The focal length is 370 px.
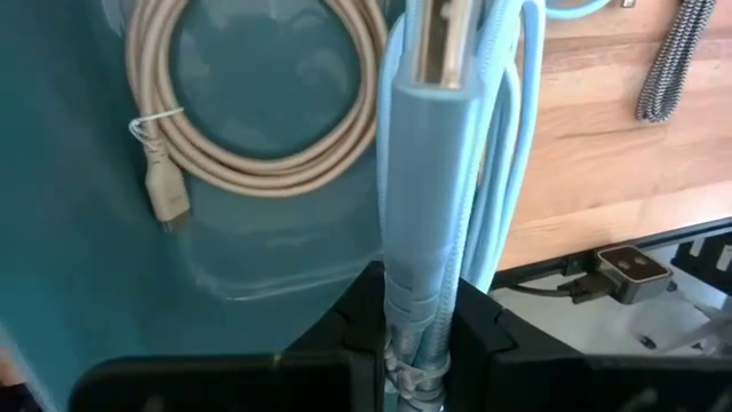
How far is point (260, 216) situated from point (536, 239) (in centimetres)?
23.4

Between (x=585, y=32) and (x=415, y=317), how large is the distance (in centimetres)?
27.4

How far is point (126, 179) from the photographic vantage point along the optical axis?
195mm

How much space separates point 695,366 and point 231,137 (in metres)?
0.230

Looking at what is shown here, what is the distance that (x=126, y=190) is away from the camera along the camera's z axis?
0.194 m

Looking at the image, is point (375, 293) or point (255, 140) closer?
point (375, 293)

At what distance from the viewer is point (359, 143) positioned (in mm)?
240

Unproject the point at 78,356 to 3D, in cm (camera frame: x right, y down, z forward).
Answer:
(-11.8, 6.0, 14.9)

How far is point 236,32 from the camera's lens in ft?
0.671

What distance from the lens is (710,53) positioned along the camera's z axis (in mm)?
291

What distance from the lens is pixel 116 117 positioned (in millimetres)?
192

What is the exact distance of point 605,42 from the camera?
265mm

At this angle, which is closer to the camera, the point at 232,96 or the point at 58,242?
the point at 58,242

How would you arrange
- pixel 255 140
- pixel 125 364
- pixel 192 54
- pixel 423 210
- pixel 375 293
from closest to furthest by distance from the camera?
pixel 125 364, pixel 423 210, pixel 375 293, pixel 192 54, pixel 255 140

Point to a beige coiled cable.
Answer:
[257,97]

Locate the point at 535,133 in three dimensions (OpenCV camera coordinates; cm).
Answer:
(12.7, -5.8, 28.0)

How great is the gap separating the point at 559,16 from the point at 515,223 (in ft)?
0.511

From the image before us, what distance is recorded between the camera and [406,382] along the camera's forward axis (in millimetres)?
82
